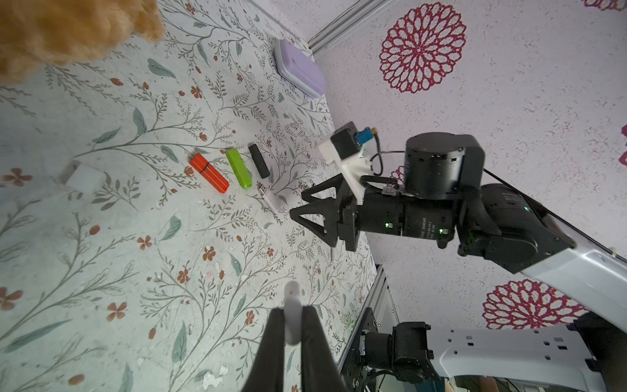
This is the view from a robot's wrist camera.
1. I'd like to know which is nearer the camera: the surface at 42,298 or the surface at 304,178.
the surface at 42,298
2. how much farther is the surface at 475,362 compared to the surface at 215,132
about 0.064 meters
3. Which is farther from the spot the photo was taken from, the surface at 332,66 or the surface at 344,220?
the surface at 332,66
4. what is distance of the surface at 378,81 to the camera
about 0.688 meters
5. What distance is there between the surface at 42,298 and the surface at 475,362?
about 0.545 meters
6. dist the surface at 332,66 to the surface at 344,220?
about 0.643 meters
